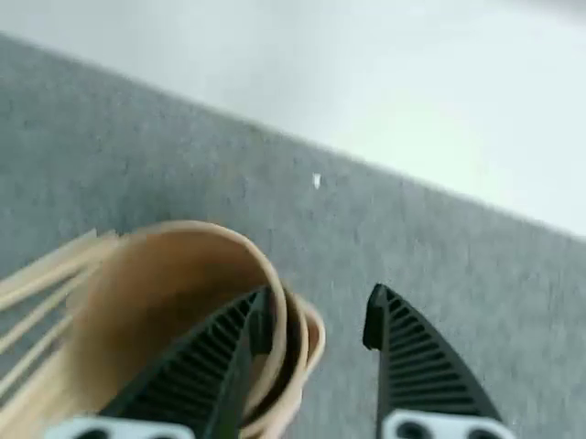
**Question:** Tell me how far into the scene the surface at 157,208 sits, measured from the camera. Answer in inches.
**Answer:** 16.3

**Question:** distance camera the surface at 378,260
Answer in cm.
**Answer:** 40.1

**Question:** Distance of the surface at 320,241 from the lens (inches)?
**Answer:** 16.0

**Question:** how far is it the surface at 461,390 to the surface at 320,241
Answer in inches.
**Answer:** 12.7

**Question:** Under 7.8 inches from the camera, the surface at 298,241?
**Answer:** no

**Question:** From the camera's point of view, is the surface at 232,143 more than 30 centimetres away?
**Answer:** yes

